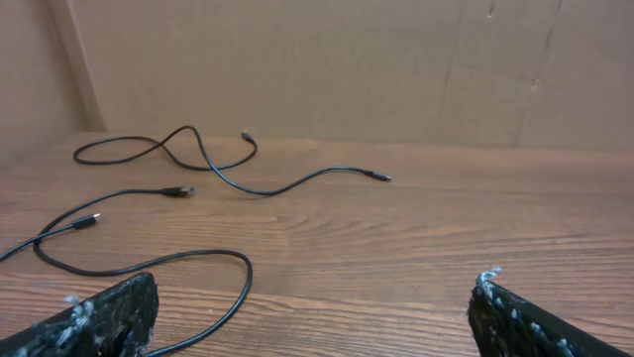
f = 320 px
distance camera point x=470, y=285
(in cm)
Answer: 31.6 centimetres.
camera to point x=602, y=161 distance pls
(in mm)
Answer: 545 millimetres.
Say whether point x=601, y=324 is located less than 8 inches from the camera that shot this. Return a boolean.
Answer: False
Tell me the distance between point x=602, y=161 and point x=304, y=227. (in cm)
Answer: 53.3 centimetres.
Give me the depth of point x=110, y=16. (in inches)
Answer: 22.6 inches.
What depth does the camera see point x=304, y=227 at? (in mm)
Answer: 397 millimetres.
